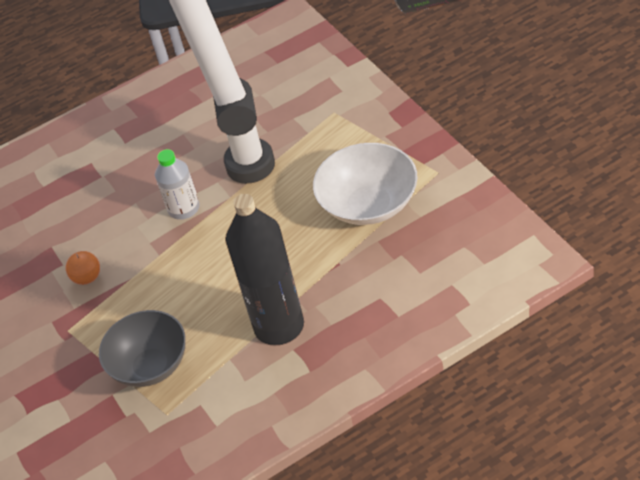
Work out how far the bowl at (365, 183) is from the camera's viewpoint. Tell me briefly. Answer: Estimated at 2.26 meters.
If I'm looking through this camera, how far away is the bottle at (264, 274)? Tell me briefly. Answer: The depth is 1.92 meters.
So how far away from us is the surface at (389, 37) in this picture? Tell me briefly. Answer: Depth: 3.82 meters.
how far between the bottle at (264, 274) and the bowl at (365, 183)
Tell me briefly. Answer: They're about 0.41 meters apart.
